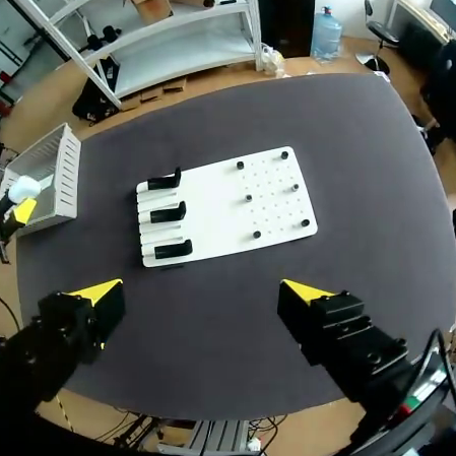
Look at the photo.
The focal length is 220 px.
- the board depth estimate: 343 millimeters
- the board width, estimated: 158 millimeters
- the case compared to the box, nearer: the case
